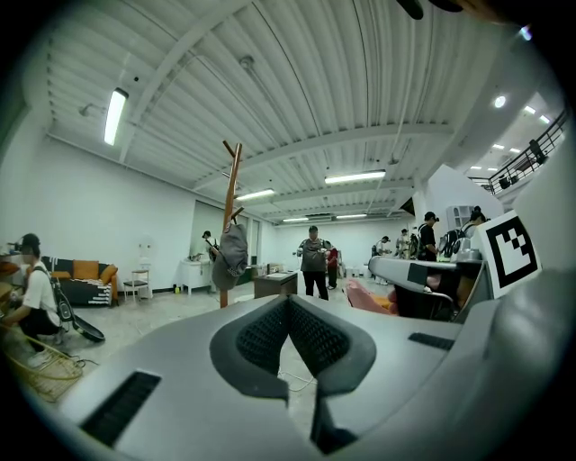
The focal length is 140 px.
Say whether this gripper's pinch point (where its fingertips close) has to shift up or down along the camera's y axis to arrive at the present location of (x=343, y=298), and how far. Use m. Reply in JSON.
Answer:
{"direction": "down", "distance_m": 2.036}

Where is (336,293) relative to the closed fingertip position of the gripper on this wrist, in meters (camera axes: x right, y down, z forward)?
(1.566, 2.069, 4.089)

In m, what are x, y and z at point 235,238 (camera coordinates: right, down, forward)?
(-0.258, 0.039, 0.624)

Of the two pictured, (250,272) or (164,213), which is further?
(250,272)

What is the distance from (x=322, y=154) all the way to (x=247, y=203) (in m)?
3.833

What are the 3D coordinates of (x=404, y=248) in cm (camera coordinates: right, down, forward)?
(437.3, 72.0, 423.6)

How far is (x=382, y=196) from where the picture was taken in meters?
4.639

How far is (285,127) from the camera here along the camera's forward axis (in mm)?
2121

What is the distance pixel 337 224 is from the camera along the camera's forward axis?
637.4 centimetres

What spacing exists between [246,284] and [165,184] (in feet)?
15.678

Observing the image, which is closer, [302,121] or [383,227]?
[302,121]

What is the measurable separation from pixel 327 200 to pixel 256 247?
415.0 cm

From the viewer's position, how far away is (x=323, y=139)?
7.425 feet

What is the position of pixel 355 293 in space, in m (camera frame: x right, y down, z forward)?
(0.730, 0.702, 1.324)

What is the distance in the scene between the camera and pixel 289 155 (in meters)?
2.590

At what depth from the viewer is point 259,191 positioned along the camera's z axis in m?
3.904

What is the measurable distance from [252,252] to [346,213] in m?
4.999

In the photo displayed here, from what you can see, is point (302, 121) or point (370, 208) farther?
point (370, 208)

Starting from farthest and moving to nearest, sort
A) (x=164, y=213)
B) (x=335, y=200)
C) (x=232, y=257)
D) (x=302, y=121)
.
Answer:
(x=335, y=200) > (x=164, y=213) > (x=302, y=121) > (x=232, y=257)

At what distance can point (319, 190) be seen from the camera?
4.520 metres

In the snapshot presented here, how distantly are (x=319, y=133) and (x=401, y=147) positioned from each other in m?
1.856

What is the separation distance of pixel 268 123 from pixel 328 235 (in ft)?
17.832

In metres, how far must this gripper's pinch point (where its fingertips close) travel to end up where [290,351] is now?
2.216

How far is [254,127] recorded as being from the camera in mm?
2091

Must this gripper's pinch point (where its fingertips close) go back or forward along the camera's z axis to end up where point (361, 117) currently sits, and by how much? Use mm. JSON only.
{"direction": "forward", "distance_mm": 1645}

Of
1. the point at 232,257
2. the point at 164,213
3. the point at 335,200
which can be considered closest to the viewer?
the point at 232,257

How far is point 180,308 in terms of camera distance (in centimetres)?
243.2
